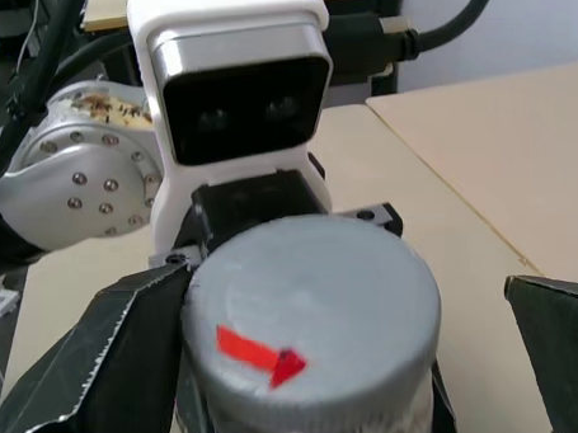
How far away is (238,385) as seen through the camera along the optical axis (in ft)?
0.26

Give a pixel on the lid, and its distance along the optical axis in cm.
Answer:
(309, 316), 8.8 cm

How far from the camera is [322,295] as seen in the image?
9.1 centimetres

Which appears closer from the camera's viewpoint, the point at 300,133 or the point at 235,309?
the point at 235,309

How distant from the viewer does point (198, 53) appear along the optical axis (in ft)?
0.38

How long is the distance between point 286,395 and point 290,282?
0.078 ft

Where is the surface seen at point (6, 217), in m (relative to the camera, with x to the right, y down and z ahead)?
(-0.114, 0.001, 0.209)

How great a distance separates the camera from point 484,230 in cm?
43.2

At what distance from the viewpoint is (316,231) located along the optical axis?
0.11 meters

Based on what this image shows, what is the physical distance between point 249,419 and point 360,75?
0.11 m

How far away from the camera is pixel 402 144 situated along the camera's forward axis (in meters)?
0.57

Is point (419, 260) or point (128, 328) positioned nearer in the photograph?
point (128, 328)

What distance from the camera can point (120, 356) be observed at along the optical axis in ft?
0.21

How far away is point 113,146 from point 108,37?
0.06 meters

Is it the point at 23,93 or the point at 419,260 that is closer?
the point at 419,260

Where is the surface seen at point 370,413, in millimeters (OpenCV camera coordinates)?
(13, 31, 78)

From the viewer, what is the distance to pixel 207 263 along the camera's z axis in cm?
10.4

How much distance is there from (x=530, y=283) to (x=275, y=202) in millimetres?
77
